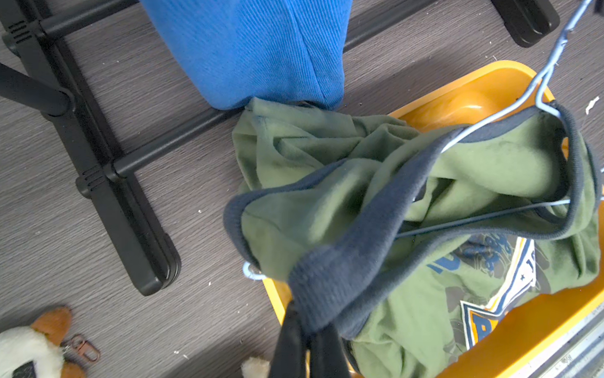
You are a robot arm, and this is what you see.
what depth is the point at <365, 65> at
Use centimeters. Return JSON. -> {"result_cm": 34.5}
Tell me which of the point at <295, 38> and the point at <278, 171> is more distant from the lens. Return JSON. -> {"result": "point at <278, 171>"}
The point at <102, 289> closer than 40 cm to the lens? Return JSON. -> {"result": true}
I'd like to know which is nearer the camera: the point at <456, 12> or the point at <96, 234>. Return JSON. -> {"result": "point at <96, 234>"}
